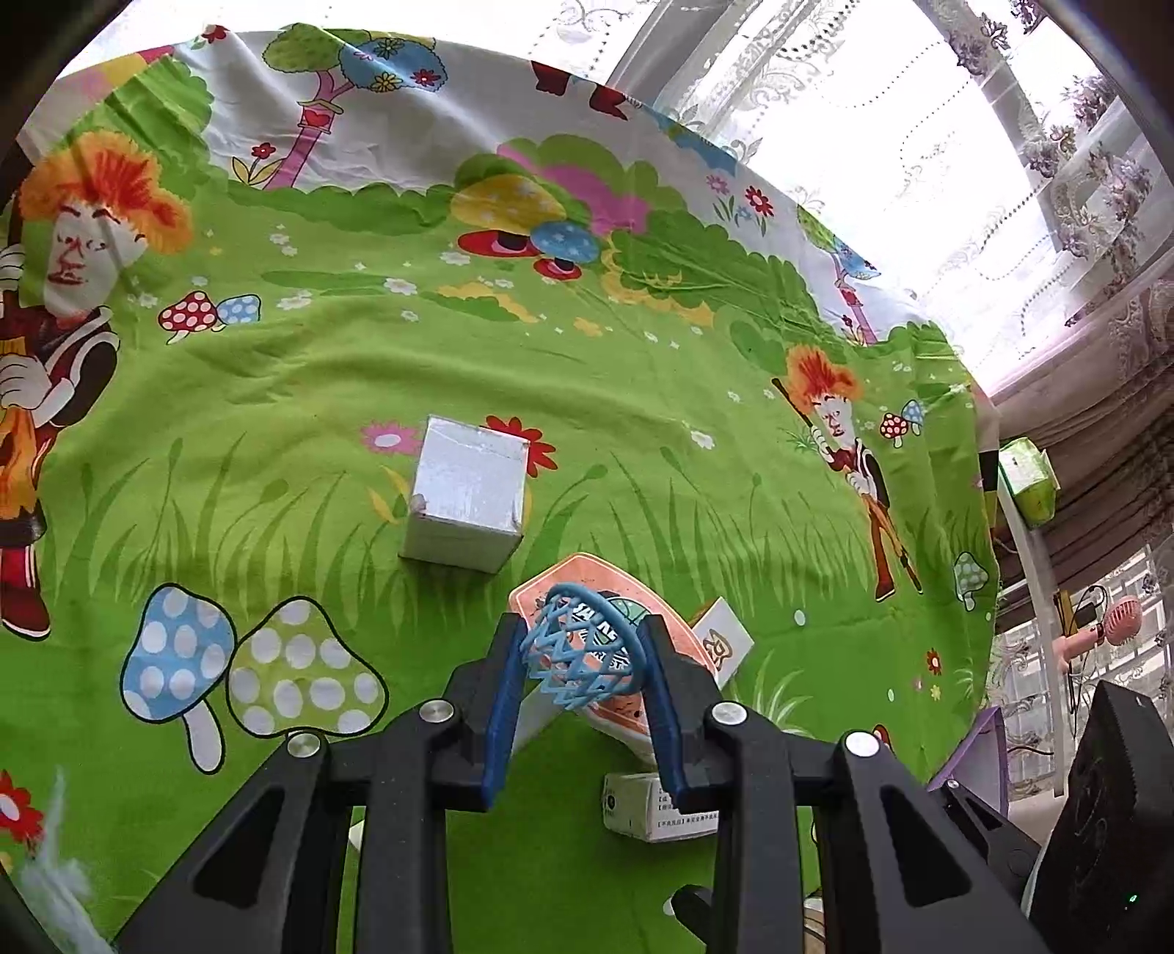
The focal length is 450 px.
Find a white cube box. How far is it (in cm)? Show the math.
Pixel: (470, 472)
Edges: (457, 566), (482, 427)
Span in pixels = √((482 − 457)² + (566 − 427)²) = 141 px
Actual span ≈ 5.3 cm
Distance = focal length × actual span / span in pixels = 450 × 5.3 / 141 = 16.9 cm
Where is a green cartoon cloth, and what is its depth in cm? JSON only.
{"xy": [299, 243], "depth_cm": 20.4}
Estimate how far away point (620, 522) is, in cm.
21.9
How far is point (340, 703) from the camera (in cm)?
12.8
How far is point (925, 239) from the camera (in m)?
0.430
